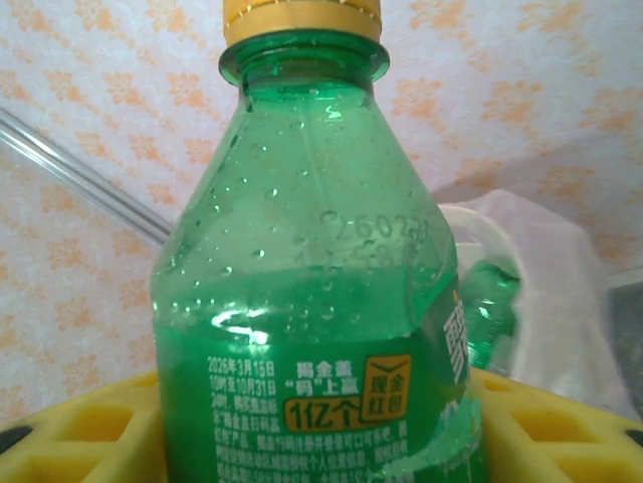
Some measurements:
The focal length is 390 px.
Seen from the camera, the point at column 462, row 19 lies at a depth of 35.2cm.
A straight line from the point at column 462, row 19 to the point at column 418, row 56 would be 5.0cm long.
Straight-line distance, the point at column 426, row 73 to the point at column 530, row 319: 28.1cm.
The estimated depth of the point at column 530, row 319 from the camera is 21.2cm.
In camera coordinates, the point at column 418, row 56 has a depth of 38.7cm.
